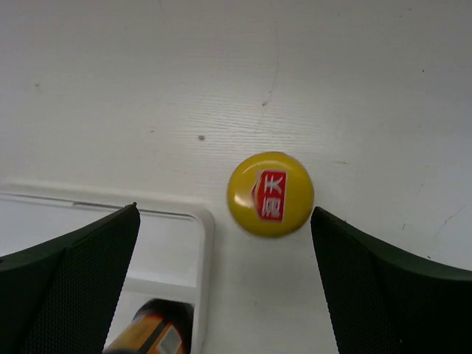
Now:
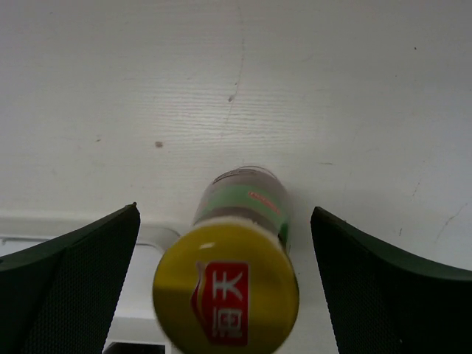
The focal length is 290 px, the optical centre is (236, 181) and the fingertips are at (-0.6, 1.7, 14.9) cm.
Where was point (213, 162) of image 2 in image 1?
[246, 155]
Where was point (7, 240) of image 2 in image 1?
[78, 204]
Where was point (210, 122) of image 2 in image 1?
[245, 122]
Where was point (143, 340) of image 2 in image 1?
[179, 299]
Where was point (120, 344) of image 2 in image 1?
[157, 300]
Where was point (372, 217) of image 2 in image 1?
[378, 212]
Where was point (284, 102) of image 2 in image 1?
[309, 110]
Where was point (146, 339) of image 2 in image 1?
[181, 298]
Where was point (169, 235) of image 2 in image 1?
[206, 214]
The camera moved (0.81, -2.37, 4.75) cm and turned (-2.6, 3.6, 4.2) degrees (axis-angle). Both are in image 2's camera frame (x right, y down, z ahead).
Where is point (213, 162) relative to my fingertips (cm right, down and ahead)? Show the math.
In image 1: (246, 155)
Lens distortion: small
Without the rotation = (246, 155) rotated by (2.6, -3.6, -4.2) degrees = (225, 142)
Parallax in y = 142 - 162 = -20 px
Pixels from centre = 142 - 181 = -39 px
Depth = (focal length * move down - pixels from centre * move ahead) / parallax = (290 * (-2.37) - (-39) * 4.75) / (-20) = (-687.3 - (-185.25)) / (-20) = -502.05 / (-20) = 25.1 cm
Right of the camera = (x - centre x) * depth / focal length = (213 - 236) * 25.1 / 290 = -2.0 cm
Down from the camera = (y - centre y) * depth / focal length = (162 - 181) * 25.1 / 290 = -1.6 cm
Offset = (right, down, depth) - fingertips = (-2.0, -1.6, 25.1) - (-0.6, 1.7, 14.9) = (-1.4, -3.3, 10.2) cm
Between the fingers? no
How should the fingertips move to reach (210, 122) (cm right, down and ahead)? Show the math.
In image 1: (245, 122)
Lens distortion: small
Without the rotation = (245, 122) rotated by (2.6, -3.6, -4.2) degrees = (222, 108)
Parallax in y = 108 - 122 = -14 px
Pixels from centre = 108 - 181 = -73 px
Depth = (focal length * move down - pixels from centre * move ahead) / parallax = (290 * (-2.37) - (-73) * 4.75) / (-14) = (-687.3 - (-346.75)) / (-14) = -340.55 / (-14) = 24.3 cm
Right of the camera = (x - centre x) * depth / focal length = (210 - 236) * 24.3 / 290 = -2.2 cm
Down from the camera = (y - centre y) * depth / focal length = (122 - 181) * 24.3 / 290 = -4.9 cm
Offset = (right, down, depth) - fingertips = (-2.2, -4.9, 24.3) - (-0.6, 1.7, 14.9) = (-1.6, -6.6, 9.4) cm
Between the fingers? no
